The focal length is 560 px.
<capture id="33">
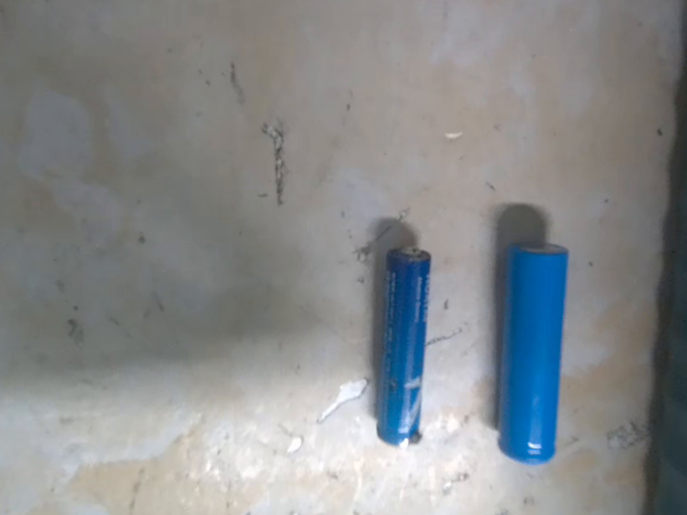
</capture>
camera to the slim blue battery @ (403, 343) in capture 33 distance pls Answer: 5.0 in
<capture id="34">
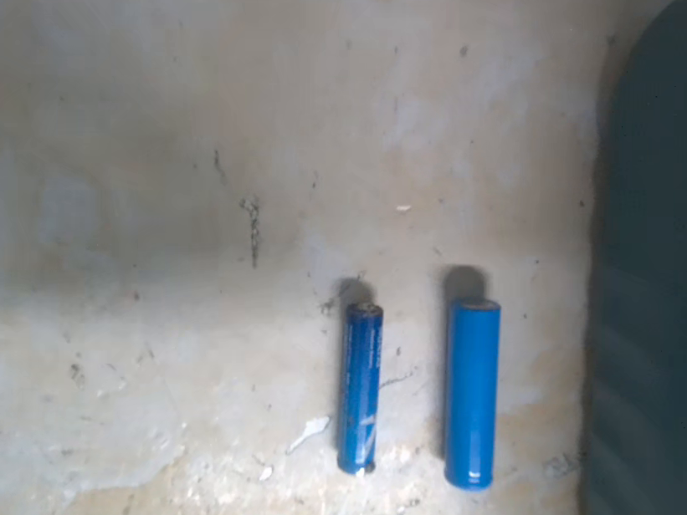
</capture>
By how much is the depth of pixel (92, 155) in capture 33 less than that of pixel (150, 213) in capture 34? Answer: 0.9 in
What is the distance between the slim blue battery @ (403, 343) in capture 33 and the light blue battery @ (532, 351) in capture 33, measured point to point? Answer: 1.2 in
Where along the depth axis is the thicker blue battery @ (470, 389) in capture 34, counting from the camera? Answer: 5.9 in
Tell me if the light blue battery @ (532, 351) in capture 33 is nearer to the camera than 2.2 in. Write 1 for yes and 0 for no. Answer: 0
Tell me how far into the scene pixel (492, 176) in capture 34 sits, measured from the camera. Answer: 6.0 in
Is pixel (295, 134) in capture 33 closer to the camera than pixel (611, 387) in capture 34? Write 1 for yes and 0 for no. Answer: 1
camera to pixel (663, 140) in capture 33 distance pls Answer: 5.2 in
